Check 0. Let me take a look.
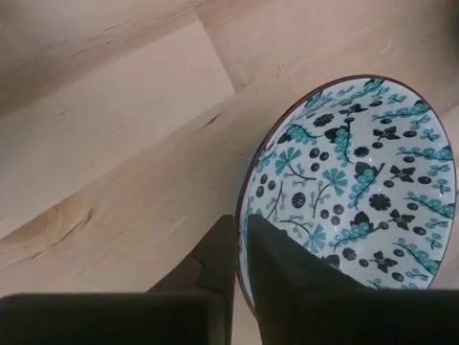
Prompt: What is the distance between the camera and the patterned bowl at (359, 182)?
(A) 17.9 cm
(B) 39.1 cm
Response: (A) 17.9 cm

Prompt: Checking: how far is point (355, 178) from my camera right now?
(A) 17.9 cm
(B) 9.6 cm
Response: (A) 17.9 cm

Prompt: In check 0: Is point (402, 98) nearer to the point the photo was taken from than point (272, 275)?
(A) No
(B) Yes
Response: (A) No

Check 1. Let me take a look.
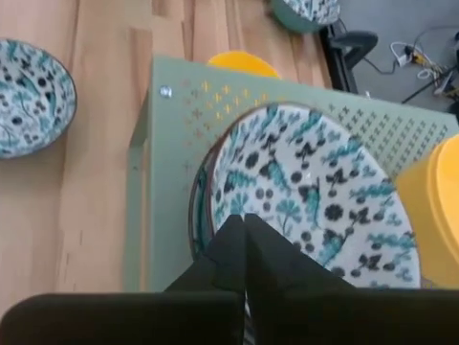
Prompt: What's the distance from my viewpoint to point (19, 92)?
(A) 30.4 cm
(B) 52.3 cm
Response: (A) 30.4 cm

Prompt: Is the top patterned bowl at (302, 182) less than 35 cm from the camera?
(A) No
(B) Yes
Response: (B) Yes

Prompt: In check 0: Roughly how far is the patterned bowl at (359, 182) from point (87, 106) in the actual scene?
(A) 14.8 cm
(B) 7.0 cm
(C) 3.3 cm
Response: (A) 14.8 cm

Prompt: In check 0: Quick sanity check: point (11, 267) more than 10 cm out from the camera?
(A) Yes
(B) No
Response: (A) Yes

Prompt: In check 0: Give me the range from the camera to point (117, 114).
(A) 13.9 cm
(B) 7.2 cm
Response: (A) 13.9 cm

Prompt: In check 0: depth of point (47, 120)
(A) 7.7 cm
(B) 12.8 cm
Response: (B) 12.8 cm

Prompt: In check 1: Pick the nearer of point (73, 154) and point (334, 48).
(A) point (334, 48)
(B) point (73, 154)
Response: (B) point (73, 154)

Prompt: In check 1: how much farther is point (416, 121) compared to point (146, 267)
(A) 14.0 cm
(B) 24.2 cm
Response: (A) 14.0 cm

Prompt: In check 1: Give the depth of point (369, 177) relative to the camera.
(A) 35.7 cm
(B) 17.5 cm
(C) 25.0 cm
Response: (B) 17.5 cm

